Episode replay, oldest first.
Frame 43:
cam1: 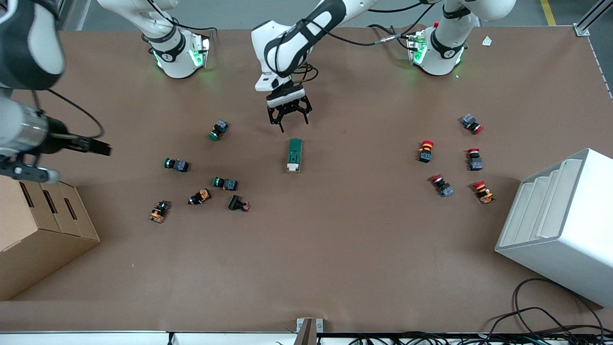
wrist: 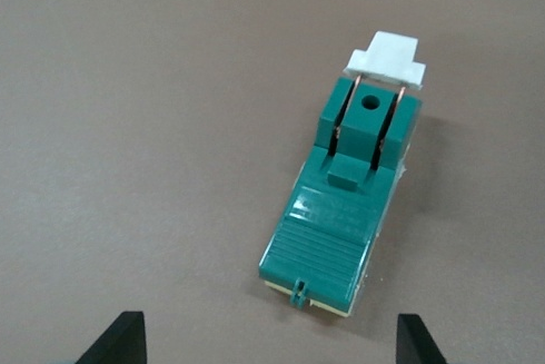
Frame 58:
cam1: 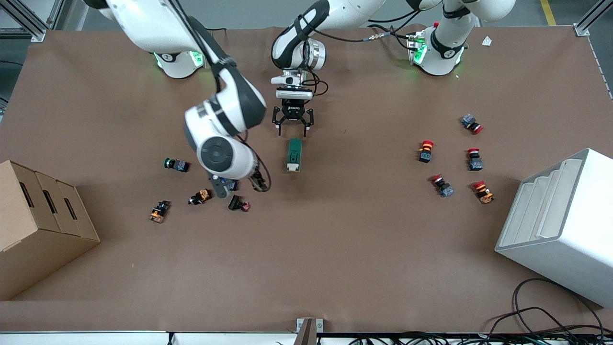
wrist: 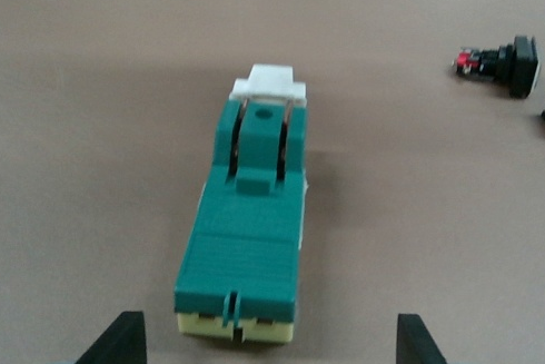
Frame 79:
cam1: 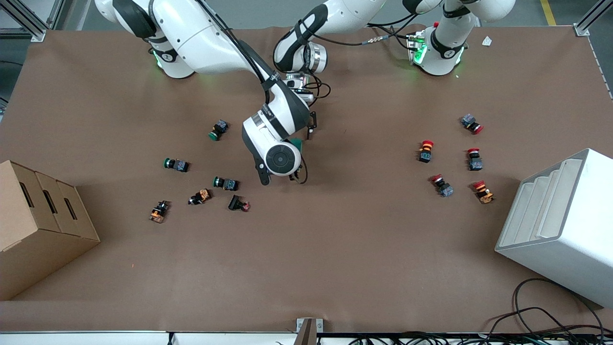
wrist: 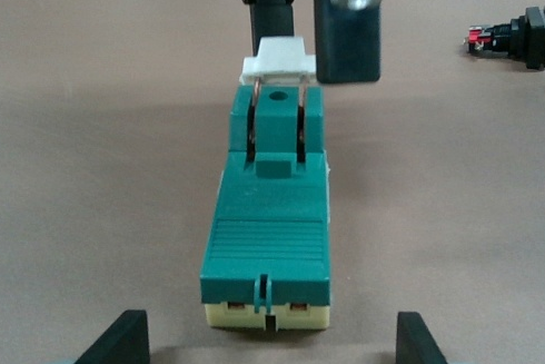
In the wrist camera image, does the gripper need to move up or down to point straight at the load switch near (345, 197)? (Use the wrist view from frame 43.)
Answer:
In my own camera frame, to point at the load switch near (345, 197) I have to go up.
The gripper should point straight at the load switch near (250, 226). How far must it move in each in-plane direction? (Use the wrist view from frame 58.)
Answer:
Aiming the tool tip at the load switch near (250, 226) without moving forward requires 0.3 in left and 1.6 in up.
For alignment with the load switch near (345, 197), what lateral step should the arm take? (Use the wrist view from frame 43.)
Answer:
The TCP must translate sideways to align with the load switch near (345, 197), by 1.3 in right.
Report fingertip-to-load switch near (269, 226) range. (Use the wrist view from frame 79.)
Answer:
Distance from the fingertips to the load switch near (269, 226): 1.7 in.
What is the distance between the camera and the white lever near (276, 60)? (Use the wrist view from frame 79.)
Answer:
The distance from the camera to the white lever near (276, 60) is 8.5 in.
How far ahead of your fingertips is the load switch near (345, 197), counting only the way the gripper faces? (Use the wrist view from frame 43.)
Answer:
The along-axis distance from the fingertips to the load switch near (345, 197) works out to 1.6 in.
